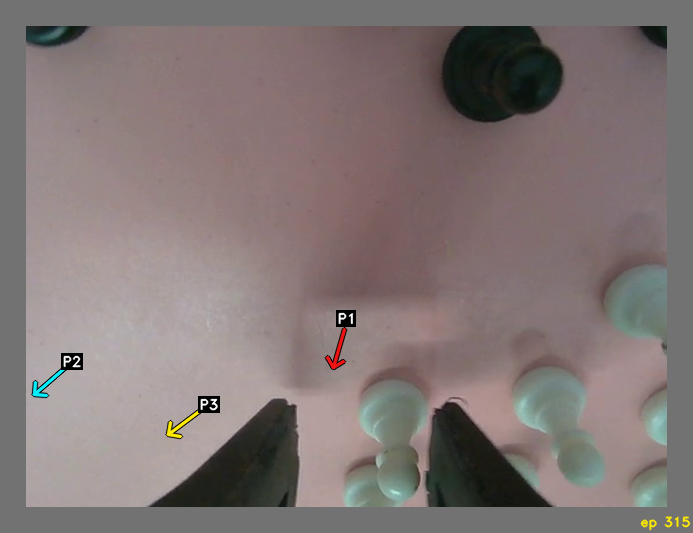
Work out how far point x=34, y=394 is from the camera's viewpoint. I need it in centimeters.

10.8 cm

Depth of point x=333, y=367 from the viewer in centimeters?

10.2 cm

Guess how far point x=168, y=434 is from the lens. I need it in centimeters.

11.3 cm

